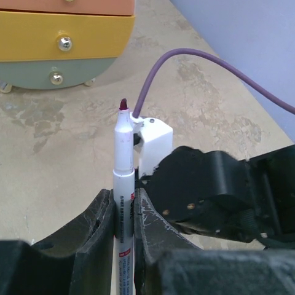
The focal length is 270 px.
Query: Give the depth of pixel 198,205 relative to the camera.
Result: It's roughly 18.8 cm from the lens.
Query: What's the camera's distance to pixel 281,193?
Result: That's 21.4 cm.
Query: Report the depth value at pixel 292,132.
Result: I'd say 72.5 cm.
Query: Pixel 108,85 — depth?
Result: Roughly 54.9 cm.
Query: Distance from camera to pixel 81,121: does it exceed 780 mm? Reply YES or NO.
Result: NO
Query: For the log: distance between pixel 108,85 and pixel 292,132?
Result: They're about 51.2 cm apart.
